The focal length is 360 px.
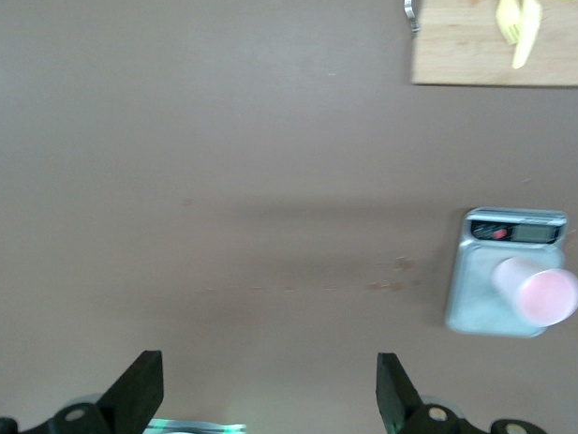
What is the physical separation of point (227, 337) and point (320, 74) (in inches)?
17.65

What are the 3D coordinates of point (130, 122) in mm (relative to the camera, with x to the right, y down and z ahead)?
(-233, -139, 539)

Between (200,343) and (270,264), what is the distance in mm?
193

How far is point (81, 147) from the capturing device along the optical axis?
1.808 ft

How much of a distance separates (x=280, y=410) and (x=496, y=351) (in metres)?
0.392

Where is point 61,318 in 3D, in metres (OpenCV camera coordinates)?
(-0.395, 0.176, 0.627)

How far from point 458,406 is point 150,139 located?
0.687 m

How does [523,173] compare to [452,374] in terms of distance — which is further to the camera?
[452,374]

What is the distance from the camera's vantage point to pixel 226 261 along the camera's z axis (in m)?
0.586

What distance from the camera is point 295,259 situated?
0.580 m

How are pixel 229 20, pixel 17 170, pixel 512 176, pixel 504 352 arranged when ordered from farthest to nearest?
pixel 504 352, pixel 17 170, pixel 512 176, pixel 229 20

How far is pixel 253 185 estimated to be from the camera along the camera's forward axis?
1.815 feet

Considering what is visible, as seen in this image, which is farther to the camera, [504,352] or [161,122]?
[504,352]

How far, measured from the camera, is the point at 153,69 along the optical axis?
519 mm

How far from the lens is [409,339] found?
1.986ft

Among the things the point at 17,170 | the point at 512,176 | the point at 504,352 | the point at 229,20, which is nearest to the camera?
the point at 229,20

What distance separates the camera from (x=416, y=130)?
1.713 feet

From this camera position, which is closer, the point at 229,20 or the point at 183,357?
the point at 229,20

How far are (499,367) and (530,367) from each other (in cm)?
5.2

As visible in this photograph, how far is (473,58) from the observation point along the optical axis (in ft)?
1.600

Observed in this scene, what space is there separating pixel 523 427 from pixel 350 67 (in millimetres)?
490

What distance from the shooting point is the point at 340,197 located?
1.811ft

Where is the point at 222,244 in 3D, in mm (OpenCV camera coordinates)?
(-106, 43, 580)
